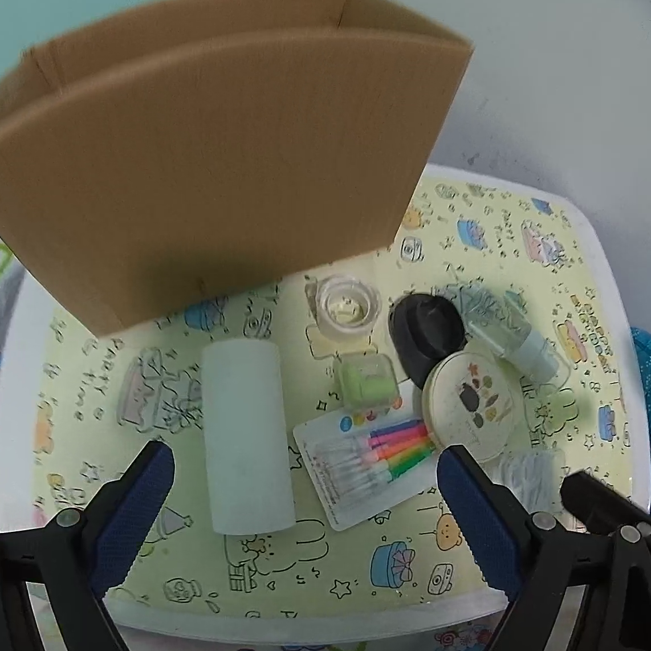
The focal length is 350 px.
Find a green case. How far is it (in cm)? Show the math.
Pixel: (365, 382)
Edge pixels: (363, 352), (370, 409)
Size in pixels = sqrt((370 - 363)^2 + (409 - 352)^2) = 57 px
True size ≈ 3.3 cm
Depth = focal length * true size / size in pixels = 350 * 3.3 / 57 = 20.3 cm
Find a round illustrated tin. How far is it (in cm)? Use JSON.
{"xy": [472, 399], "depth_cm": 19.7}
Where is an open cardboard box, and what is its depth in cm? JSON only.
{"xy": [210, 177], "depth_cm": 13.7}
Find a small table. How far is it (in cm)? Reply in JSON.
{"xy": [33, 314], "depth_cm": 20.6}
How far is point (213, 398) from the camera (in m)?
0.179
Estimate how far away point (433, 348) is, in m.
0.202
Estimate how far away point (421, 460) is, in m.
0.185
